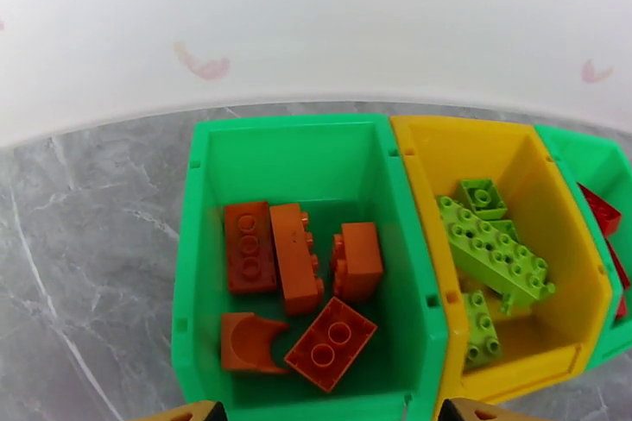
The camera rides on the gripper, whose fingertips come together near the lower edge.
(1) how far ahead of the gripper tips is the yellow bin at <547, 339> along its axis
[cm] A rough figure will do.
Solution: 10 cm
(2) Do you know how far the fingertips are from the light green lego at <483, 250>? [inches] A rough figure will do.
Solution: 6 in
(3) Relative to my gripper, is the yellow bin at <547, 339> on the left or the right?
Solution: right
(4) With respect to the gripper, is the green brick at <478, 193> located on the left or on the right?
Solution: right
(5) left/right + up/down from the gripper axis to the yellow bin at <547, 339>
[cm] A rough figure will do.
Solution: 15 cm to the right; 8 cm down
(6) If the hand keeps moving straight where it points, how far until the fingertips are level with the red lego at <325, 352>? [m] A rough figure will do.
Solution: 0.09 m
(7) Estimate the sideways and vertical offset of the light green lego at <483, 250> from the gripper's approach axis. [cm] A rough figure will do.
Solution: 9 cm to the right; 2 cm down
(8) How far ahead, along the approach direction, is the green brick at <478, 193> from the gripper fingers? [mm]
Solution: 195 mm
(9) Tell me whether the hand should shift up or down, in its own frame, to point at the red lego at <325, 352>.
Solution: down
